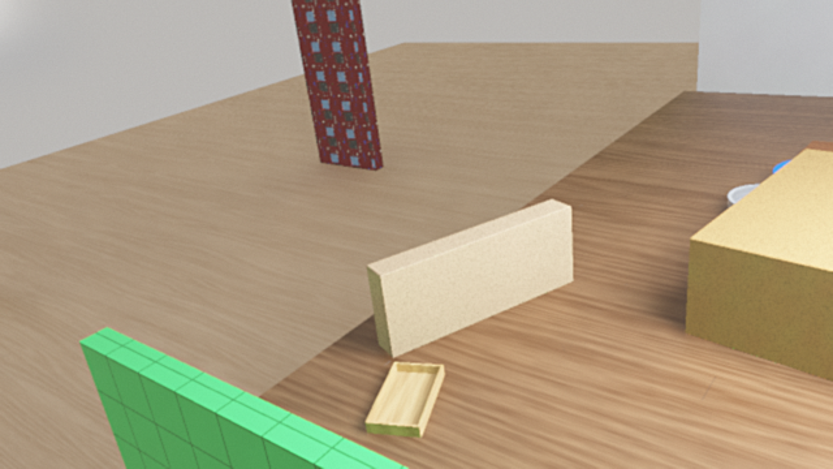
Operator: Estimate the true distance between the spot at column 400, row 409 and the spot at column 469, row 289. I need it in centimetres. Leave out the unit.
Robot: 14
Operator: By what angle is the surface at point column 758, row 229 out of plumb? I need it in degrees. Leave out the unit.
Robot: 90
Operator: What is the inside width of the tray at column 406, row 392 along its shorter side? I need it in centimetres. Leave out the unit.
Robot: 4
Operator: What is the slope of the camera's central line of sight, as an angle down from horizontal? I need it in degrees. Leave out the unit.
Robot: 24
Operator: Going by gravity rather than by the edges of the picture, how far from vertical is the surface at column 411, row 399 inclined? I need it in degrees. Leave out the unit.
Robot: 90
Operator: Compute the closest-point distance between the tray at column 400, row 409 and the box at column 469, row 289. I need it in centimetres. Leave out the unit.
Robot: 2
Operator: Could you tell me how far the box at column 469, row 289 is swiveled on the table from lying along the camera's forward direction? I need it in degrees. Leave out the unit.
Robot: 63
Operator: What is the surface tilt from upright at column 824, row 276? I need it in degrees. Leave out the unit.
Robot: 1
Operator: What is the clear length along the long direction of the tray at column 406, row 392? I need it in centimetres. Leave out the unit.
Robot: 7
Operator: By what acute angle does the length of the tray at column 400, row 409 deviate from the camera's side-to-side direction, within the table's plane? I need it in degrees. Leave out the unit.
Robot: 75
